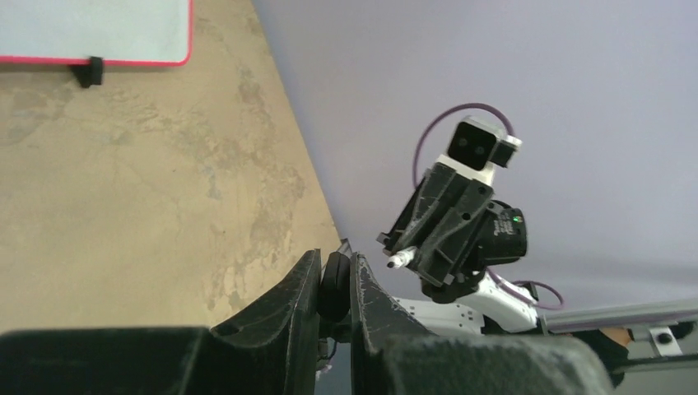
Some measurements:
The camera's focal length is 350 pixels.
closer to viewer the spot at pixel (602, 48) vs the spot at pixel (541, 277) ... the spot at pixel (602, 48)
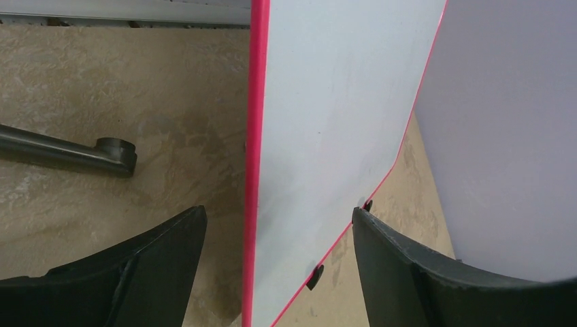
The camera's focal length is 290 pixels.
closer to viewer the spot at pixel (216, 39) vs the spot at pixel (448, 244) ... the spot at pixel (216, 39)
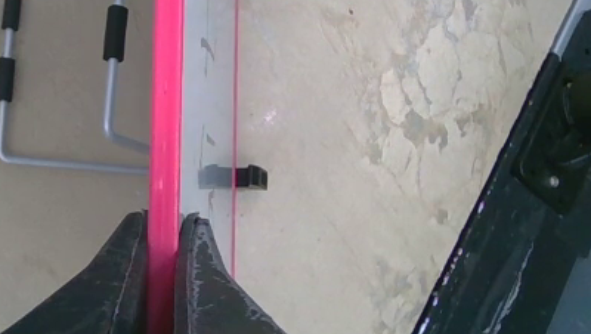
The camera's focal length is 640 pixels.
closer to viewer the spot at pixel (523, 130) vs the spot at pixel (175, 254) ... the spot at pixel (175, 254)
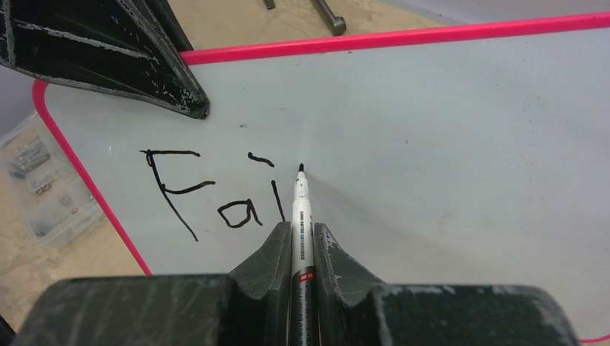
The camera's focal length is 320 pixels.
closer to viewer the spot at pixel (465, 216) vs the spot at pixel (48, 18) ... the spot at pixel (48, 18)
